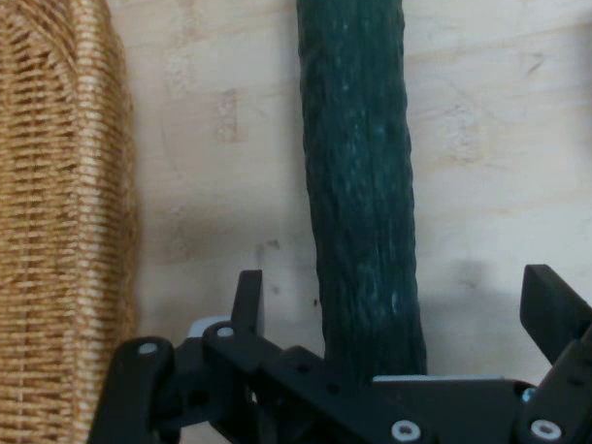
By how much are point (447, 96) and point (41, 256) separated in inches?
7.05

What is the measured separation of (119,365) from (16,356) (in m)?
0.14

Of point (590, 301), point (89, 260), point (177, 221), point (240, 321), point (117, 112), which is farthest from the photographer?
point (177, 221)

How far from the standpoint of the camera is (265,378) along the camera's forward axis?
11.6 centimetres

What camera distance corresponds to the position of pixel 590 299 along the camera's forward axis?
0.714 feet

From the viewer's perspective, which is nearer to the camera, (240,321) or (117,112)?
(240,321)

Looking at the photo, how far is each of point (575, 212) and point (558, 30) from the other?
72 millimetres

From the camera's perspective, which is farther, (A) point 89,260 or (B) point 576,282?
(B) point 576,282

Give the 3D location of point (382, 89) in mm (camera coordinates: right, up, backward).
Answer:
(30, 47, -206)

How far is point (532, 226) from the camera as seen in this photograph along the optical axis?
0.22 metres

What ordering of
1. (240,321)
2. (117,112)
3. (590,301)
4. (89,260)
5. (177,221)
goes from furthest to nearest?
(177,221) → (590,301) → (117,112) → (89,260) → (240,321)

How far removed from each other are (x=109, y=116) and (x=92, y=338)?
0.222 feet

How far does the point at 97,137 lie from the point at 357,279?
0.308 ft

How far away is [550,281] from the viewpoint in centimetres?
16.9

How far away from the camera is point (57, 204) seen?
24.9 cm

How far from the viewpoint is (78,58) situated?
179 millimetres

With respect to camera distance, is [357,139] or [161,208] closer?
[357,139]

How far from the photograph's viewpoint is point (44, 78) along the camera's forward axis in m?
0.26

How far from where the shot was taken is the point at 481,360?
221 millimetres

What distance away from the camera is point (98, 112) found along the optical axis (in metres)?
0.18

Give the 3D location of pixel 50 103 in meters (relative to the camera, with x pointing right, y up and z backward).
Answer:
(-0.106, 0.051, -0.255)

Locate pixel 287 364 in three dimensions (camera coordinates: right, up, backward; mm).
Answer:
(-2, -28, -116)

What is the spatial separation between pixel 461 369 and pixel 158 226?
0.13 meters
